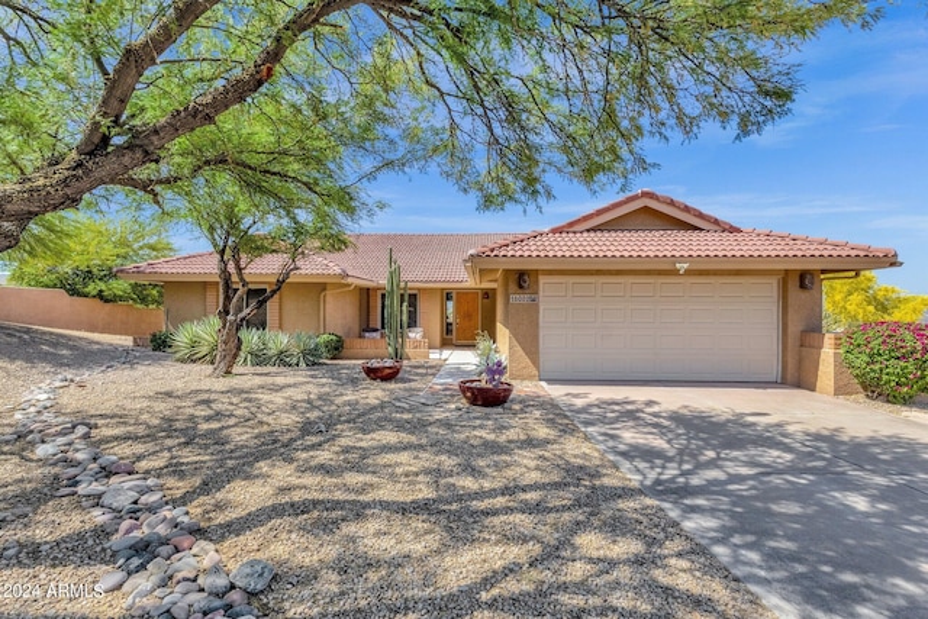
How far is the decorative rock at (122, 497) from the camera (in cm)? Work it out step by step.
Endpoints: (101, 497), (139, 497)
Actual size ≈ 36.9 cm
Apparent size = 139 − 101 = 38 px
Focal length ≈ 450 px
Distance = focal length × actual size ÷ apparent size = 450 × 36.9 ÷ 38 = 437.0 cm
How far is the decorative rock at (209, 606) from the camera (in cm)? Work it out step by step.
Endpoints: (191, 610), (228, 605)
Actual size ≈ 23.1 cm
Apparent size = √((228 − 191)² + (610 − 605)²) = 37 px
Distance = focal length × actual size ÷ apparent size = 450 × 23.1 ÷ 37 = 280.9 cm
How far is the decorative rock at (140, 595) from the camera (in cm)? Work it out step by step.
Endpoints: (151, 583), (126, 609)
Actual size ≈ 23.2 cm
Apparent size = √((151 − 126)² + (609 − 583)²) = 36 px
Distance = focal length × actual size ÷ apparent size = 450 × 23.2 ÷ 36 = 290.0 cm
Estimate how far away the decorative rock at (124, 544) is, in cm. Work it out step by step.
Endpoints: (108, 545), (142, 539)
Actual size ≈ 26.5 cm
Apparent size = √((142 − 108)² + (545 − 539)²) = 35 px
Distance = focal length × actual size ÷ apparent size = 450 × 26.5 ÷ 35 = 340.7 cm
